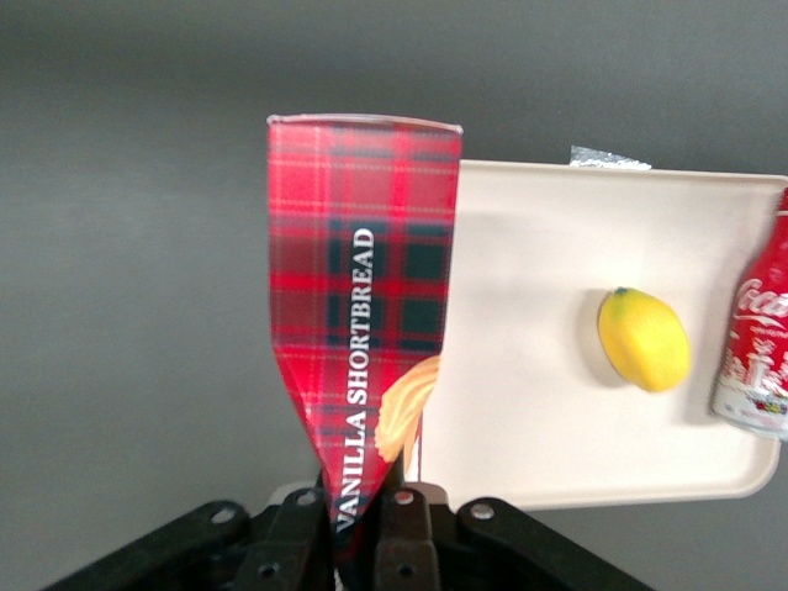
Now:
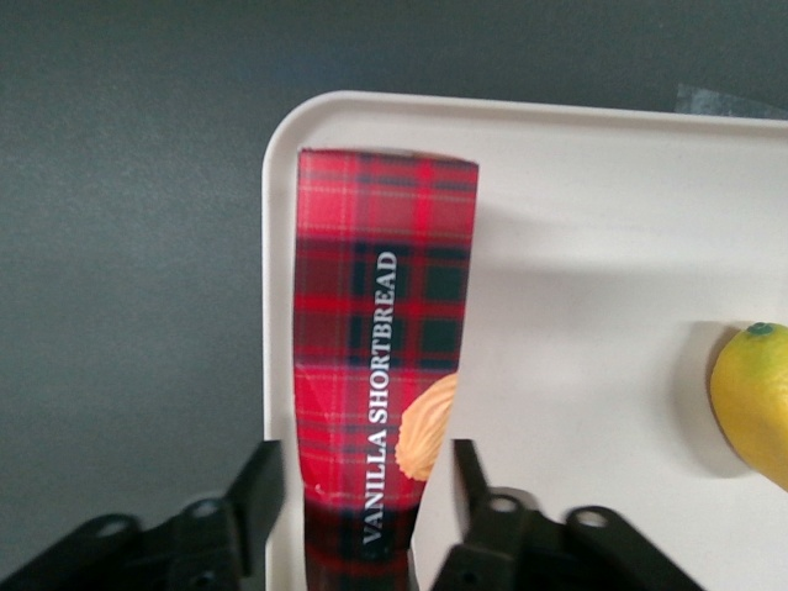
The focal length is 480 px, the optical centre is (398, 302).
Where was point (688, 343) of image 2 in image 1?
[585, 303]
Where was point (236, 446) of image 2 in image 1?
hidden
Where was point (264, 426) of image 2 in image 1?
hidden
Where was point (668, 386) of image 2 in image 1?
[574, 330]
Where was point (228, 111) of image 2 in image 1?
hidden
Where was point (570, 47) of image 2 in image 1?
[505, 125]
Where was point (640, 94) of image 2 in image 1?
[549, 151]
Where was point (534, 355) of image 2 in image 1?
[489, 312]
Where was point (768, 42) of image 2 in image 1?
[622, 121]
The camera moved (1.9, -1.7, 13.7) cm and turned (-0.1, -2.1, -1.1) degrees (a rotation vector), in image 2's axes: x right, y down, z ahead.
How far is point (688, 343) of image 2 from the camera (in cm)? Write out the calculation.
Match in image 1: (585, 303)
Lens distortion: small
Corrected for the turn = (585, 303) rotated by (0.1, 2.1, 1.1) degrees = (606, 306)
Shift in x = 606 - 688 = -82 px
Pixels from centre = 606 - 398 = 208 px
Depth = (focal length * move right - pixels from centre * move ahead) / shift = (480 * 1.9 - 208 * 13.7) / (-82) = (912 - 2849.6) / (-82) = -1937.6 / (-82) = 23.6 cm
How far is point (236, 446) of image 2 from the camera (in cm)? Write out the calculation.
Match in image 1: hidden, so can't triangulate
Depth by eye: about 21.8 cm
